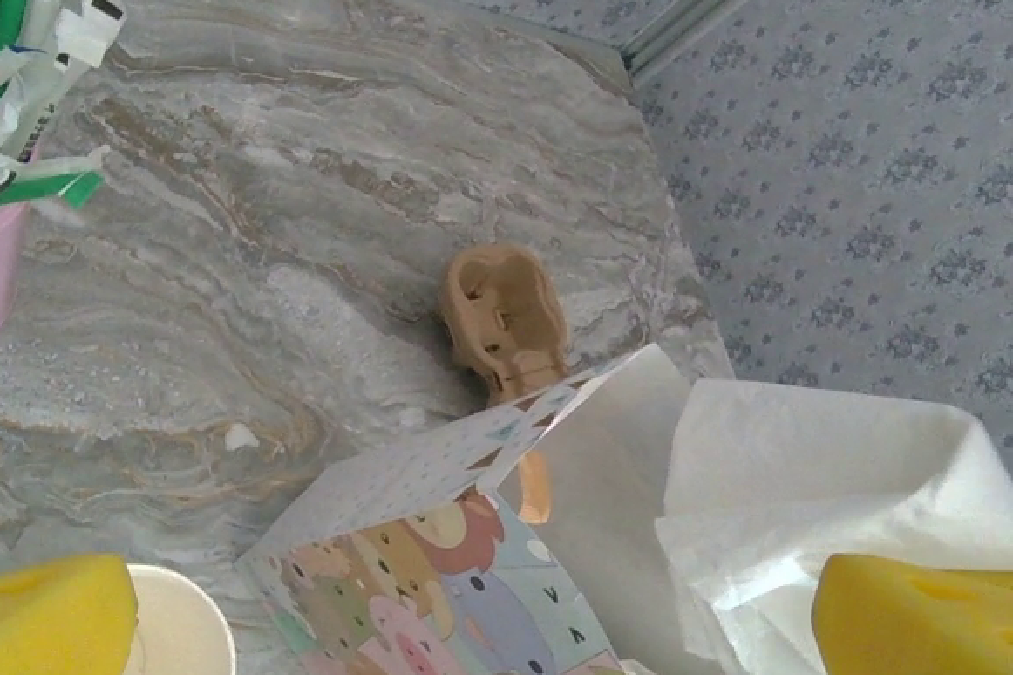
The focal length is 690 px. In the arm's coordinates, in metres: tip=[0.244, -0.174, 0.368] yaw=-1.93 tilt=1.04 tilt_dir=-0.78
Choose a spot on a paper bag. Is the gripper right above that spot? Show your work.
Paper bag: pixel (457, 627)
Where the gripper would land: (87, 652)
Error right in the picture ~ 0.100 m
Error up in the picture ~ 0.007 m
Picture right, in the arm's axes = (cos(yaw), sin(yaw)) = (cos(-1.93), sin(-1.93)) = (-0.352, -0.936)
Picture up, in the arm's axes = (-sin(yaw), cos(yaw)) = (0.936, -0.352)
Move = error right * picture right + error up * picture up = 0.100 * (-0.352, -0.936) + 0.007 * (0.936, -0.352) = (-0.029, -0.096) m
New position = tip + move = (0.244, -0.174) + (-0.029, -0.096) = (0.215, -0.270) m
Length of the move = sqrt((-0.029)**2 + (-0.096)**2) = 0.100 m
Lined up (within 0.02 m)? 0.100 >= 0.02, so no
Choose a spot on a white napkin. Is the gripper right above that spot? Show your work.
White napkin: pixel (787, 475)
Where the gripper would land: (87, 652)
Error right in the picture ~ 0.141 m
Error up in the picture ~ 0.045 m
Picture right, in the arm's axes = (cos(yaw), sin(yaw)) = (cos(-1.93), sin(-1.93)) = (-0.352, -0.936)
Picture up, in the arm's axes = (-sin(yaw), cos(yaw)) = (0.936, -0.352)
Move = error right * picture right + error up * picture up = 0.141 * (-0.352, -0.936) + 0.045 * (0.936, -0.352) = (-0.008, -0.148) m
New position = tip + move = (0.244, -0.174) + (-0.008, -0.148) = (0.236, -0.322) m
Length of the move = sqrt((-0.008)**2 + (-0.148)**2) = 0.148 m
Lined up (within 0.02 m)? 0.148 >= 0.02, so no
